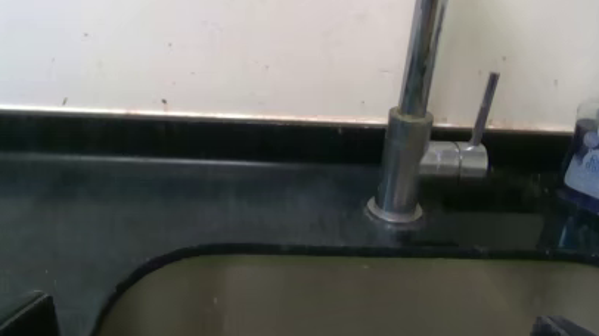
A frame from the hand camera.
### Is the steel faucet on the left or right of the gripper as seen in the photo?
right

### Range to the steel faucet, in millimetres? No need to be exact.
427 millimetres

